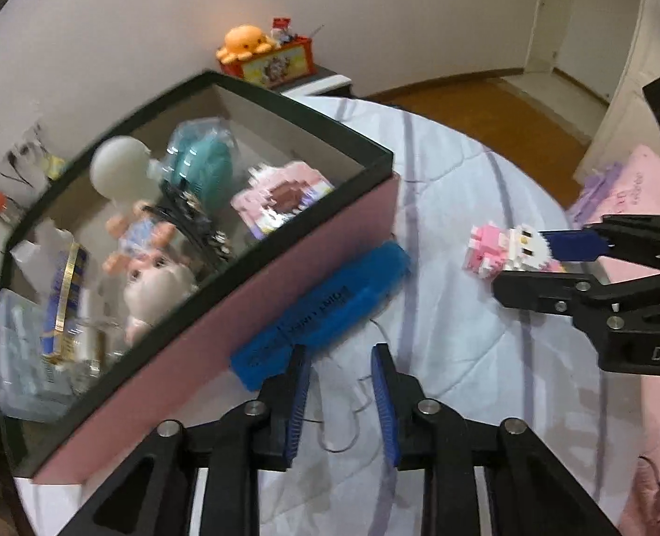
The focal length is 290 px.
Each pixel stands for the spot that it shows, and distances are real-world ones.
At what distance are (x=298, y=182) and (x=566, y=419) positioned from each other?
21.3 cm

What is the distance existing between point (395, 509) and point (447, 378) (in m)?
0.073

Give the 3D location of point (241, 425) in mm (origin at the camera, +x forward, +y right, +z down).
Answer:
(68, -24, 42)

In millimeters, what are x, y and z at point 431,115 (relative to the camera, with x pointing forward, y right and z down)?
(1407, 568, -869)

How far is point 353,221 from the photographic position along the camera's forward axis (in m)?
0.131

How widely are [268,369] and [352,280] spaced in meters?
0.062

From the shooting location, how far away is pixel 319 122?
0.146 metres

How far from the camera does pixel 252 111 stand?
19.8 cm

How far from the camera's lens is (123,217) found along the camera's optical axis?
163 millimetres

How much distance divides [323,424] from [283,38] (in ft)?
4.064

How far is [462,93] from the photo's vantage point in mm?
1571

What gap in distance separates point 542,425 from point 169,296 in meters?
0.206

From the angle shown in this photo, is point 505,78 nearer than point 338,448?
No

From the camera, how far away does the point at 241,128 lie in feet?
0.761

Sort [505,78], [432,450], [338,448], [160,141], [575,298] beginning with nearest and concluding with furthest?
1. [432,450]
2. [575,298]
3. [338,448]
4. [160,141]
5. [505,78]

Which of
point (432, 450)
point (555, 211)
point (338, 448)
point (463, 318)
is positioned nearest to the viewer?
point (432, 450)

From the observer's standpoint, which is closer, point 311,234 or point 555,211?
point 311,234

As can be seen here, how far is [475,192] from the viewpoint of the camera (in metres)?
0.187

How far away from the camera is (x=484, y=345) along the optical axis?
136 mm

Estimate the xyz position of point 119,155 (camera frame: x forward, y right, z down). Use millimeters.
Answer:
(144, -140, -76)

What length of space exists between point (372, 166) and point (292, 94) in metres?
0.945

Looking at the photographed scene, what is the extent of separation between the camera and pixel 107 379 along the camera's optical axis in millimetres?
88

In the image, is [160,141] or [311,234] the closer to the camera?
[311,234]
